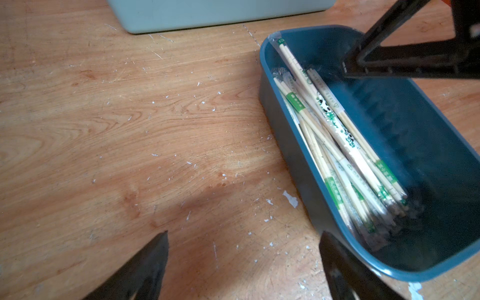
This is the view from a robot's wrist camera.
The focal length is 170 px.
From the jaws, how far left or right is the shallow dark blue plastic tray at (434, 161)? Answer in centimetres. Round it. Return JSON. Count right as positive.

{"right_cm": 21}

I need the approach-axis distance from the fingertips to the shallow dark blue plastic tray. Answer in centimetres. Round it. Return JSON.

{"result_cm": 9}

